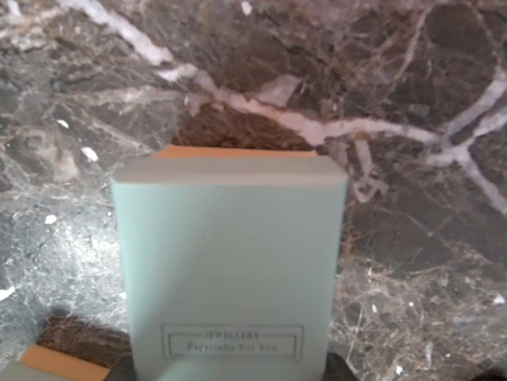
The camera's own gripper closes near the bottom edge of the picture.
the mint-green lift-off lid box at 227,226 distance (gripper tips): 1.8 inches
